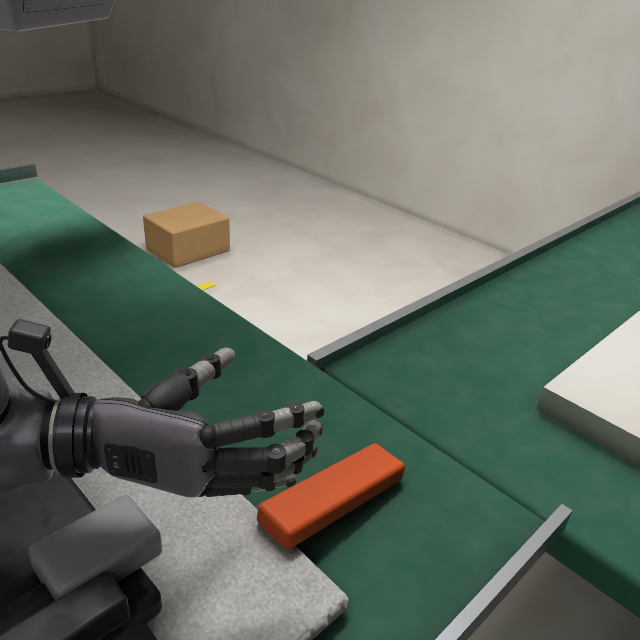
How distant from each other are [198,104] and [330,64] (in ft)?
4.966

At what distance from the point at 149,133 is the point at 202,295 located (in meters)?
4.040

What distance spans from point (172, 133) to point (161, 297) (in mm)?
4036

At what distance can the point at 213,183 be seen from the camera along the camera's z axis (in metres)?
3.799

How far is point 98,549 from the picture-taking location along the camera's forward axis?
488mm

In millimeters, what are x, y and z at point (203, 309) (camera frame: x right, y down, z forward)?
(-189, -17, 985)

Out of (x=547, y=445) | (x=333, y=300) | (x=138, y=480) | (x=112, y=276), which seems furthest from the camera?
(x=333, y=300)

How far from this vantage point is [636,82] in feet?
8.124

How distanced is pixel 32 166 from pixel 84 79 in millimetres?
4916

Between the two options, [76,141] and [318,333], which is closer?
[318,333]

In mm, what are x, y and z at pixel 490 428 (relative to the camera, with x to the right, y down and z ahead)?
(232, 148, 826)

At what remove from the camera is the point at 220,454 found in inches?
17.80

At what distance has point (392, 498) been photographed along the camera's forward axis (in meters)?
0.671

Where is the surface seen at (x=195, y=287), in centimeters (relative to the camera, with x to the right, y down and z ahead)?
(-21.5, -5.6, 104.5)

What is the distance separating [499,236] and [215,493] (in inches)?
115.72

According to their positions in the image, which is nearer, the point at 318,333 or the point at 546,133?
the point at 318,333

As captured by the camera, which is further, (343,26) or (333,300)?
(343,26)

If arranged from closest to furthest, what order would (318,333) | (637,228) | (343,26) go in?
1. (637,228)
2. (318,333)
3. (343,26)

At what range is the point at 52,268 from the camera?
1071mm

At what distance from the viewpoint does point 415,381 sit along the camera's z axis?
0.906 meters

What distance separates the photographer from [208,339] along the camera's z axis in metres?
0.913

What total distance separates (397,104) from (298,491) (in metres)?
3.112

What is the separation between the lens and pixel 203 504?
2.034 feet
